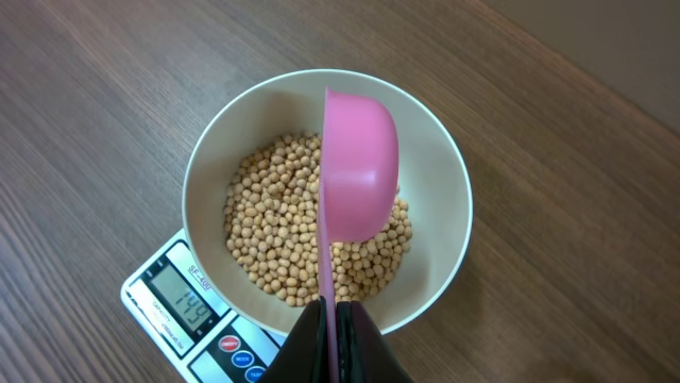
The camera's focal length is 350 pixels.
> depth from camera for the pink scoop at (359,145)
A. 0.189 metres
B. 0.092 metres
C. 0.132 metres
C
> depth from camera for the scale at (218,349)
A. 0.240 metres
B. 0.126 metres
A
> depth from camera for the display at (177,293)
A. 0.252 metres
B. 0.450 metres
A
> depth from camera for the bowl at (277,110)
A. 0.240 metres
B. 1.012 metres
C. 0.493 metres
A
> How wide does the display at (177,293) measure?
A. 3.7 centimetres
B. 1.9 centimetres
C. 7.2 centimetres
B
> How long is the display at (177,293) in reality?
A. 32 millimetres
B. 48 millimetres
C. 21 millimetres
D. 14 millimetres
B
